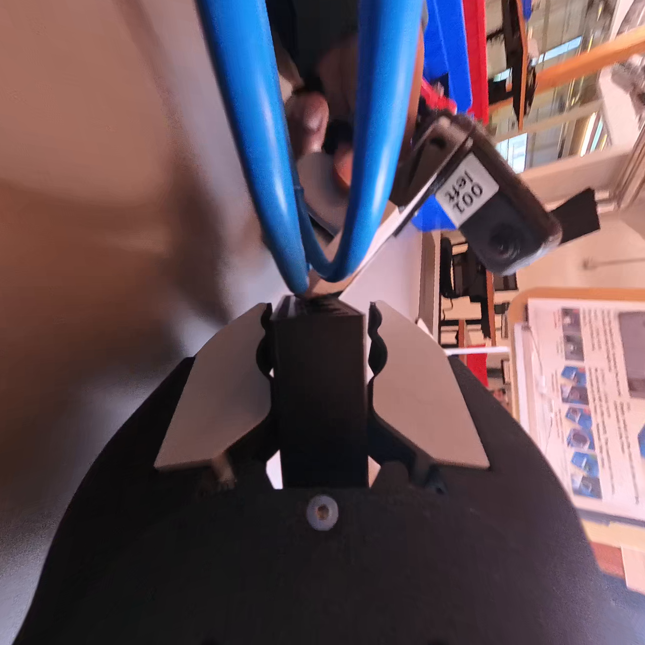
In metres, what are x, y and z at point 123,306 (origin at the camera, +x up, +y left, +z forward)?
(0.006, 0.076, 0.103)

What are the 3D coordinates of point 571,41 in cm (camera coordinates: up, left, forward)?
(511.3, -452.1, 491.8)

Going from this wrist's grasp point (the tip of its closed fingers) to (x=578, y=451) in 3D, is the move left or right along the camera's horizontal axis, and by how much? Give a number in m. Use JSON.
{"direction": "right", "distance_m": 0.341}

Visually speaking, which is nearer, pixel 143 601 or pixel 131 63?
pixel 143 601

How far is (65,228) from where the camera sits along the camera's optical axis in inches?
3.54

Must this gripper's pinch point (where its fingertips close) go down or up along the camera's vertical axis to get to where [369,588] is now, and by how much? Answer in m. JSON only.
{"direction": "down", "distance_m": 0.049}

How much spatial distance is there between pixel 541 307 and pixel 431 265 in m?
0.261

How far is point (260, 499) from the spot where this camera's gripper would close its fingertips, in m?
0.103

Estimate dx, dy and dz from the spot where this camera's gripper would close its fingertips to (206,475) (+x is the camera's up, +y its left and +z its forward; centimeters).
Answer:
(-4.2, 2.6, -8.4)

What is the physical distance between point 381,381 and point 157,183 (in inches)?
4.82

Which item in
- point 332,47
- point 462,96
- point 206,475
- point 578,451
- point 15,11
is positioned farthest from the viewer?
point 462,96

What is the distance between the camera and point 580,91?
4485 millimetres

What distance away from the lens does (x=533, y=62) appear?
2536 millimetres

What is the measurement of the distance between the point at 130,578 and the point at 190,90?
0.588ft

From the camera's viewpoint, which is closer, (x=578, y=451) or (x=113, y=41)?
(x=113, y=41)

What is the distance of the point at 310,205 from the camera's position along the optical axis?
120 mm

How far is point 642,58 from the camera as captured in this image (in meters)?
3.210

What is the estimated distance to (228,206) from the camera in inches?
5.81

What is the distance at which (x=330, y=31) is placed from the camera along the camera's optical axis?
153 mm

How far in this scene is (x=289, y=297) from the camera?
113 millimetres

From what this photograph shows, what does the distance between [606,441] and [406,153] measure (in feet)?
1.524

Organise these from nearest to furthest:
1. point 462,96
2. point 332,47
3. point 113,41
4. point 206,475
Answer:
point 206,475 → point 113,41 → point 332,47 → point 462,96

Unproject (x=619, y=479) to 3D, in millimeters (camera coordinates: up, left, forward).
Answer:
(-199, -376, 343)

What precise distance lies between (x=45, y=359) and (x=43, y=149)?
67 millimetres

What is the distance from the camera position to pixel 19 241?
0.081m

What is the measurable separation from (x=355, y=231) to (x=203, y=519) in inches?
2.54

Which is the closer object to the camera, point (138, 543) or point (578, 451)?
point (138, 543)
